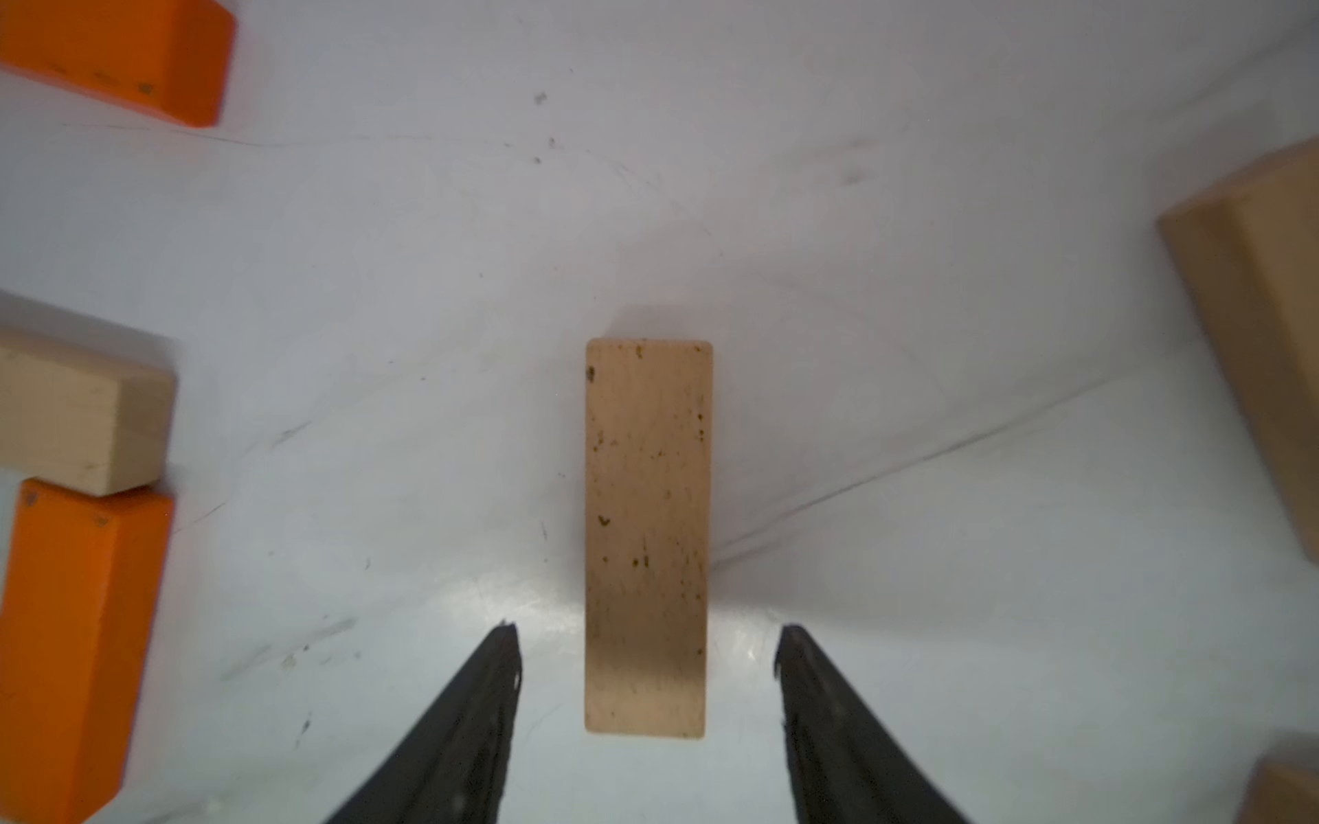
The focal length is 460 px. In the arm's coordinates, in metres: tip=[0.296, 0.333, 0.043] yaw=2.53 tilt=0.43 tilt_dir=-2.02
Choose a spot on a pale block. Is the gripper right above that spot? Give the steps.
Pale block: at (646, 498)
Spot straight below the gripper: (648, 640)
Error right in the picture ≈ 0.000 m
Error up in the picture ≈ 0.029 m
Picture right, in the arm's axes = (cos(yaw), sin(yaw)) = (cos(2.53), sin(2.53)) = (-0.819, 0.574)
Picture up, in the arm's axes = (-sin(yaw), cos(yaw)) = (-0.574, -0.819)
Move = error right * picture right + error up * picture up = 0.000 * (-0.819, 0.574) + 0.029 * (-0.574, -0.819) = (-0.017, -0.024) m
Target = tip + move = (0.296, 0.333) + (-0.017, -0.024) = (0.279, 0.309) m
Length of the move = sqrt((-0.017)^2 + (-0.024)^2) = 0.029 m
Lined up (within 0.02 m)? 0.029 >= 0.02, so no
